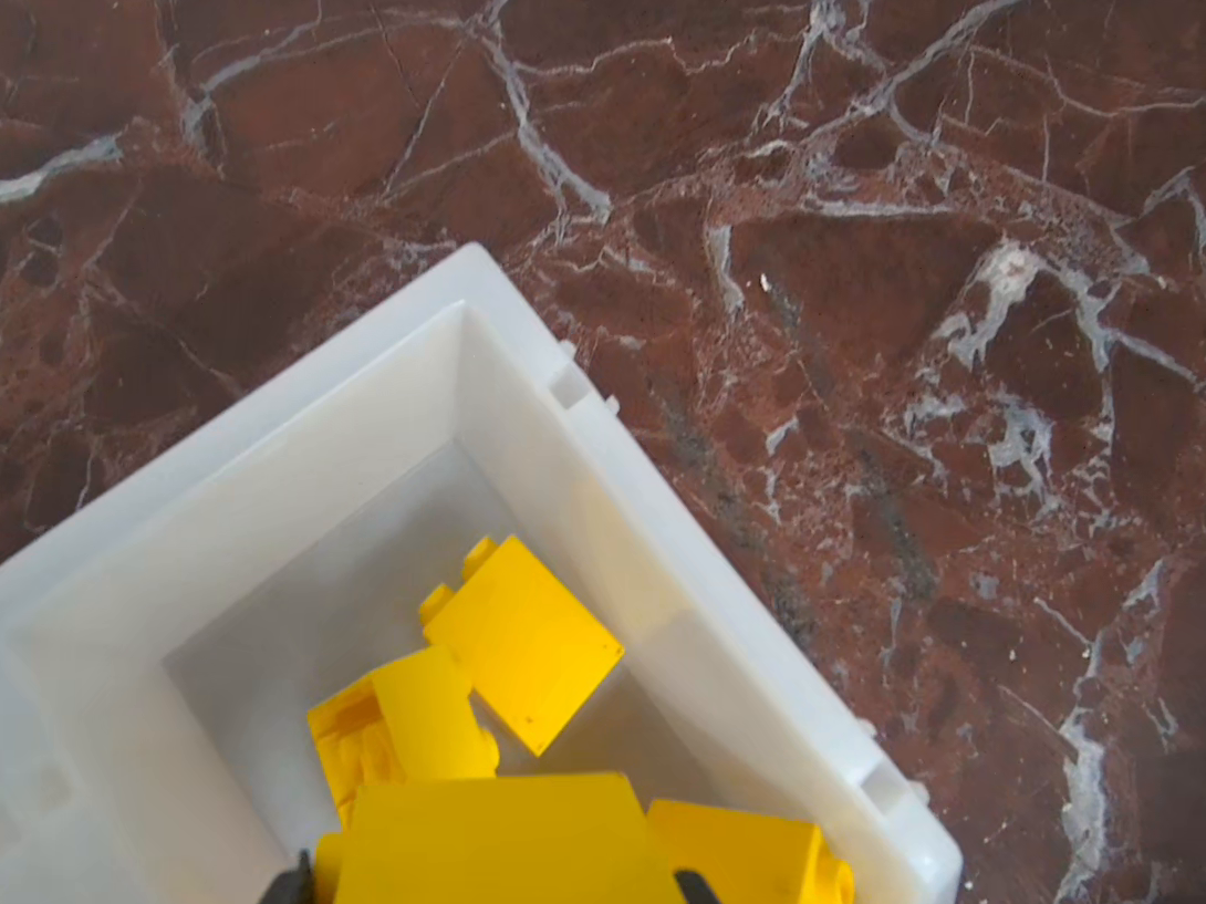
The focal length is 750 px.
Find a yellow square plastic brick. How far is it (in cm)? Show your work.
Location: (533, 647)
Opposite edges: (465, 584), (582, 703)
Size in the image = √((582 − 465)² + (703 − 584)²) = 167 px
Actual size ≈ 3.8 cm
Distance = focal length × actual size / size in the image = 750 × 3.8 / 167 = 17.1 cm
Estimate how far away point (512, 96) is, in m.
0.255
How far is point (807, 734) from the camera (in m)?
0.135
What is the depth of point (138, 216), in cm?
23.4
